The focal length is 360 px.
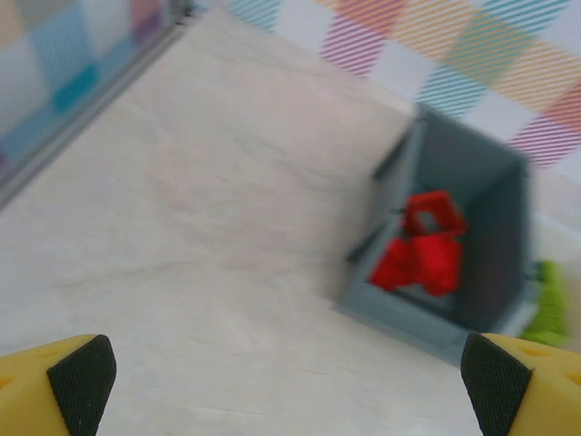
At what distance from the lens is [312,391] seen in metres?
0.343

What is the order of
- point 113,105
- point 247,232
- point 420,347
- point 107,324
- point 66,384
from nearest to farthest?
point 66,384, point 107,324, point 420,347, point 247,232, point 113,105

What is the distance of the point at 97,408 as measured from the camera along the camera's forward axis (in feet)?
0.283

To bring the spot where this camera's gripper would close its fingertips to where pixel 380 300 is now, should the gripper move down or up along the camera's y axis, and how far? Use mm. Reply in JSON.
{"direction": "down", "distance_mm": 42}

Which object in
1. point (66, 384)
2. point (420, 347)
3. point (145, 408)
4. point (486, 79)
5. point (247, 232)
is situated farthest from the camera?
point (486, 79)

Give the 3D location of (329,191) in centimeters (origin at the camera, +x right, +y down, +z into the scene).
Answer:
(5.7, -3.7, 46.6)

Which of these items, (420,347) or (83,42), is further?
(83,42)

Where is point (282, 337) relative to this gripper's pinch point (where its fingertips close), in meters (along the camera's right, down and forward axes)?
(-0.003, 0.085, 0.268)

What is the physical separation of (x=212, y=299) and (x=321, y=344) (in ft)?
0.398

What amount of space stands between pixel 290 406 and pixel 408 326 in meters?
0.136

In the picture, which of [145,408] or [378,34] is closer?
[145,408]

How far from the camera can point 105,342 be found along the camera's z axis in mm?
90

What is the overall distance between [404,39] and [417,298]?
380mm

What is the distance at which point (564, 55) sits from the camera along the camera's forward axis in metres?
0.474

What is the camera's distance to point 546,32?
462 millimetres

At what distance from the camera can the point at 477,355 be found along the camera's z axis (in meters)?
0.086

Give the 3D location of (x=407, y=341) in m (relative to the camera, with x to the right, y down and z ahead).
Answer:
(0.122, 0.122, 0.355)

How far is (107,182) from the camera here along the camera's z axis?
39.3 cm

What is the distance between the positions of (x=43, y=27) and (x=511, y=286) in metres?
0.557

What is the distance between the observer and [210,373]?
1.077ft

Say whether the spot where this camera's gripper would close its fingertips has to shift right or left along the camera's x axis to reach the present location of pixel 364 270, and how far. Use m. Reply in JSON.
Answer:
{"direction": "right", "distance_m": 0.073}

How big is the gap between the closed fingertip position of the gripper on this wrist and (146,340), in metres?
0.279

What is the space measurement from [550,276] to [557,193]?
0.214 meters

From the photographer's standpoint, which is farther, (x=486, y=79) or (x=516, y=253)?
(x=486, y=79)

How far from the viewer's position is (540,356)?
0.074m

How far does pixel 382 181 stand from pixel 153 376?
1.105 ft

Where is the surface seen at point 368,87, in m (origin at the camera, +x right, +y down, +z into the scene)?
(0.138, -0.219, 0.591)
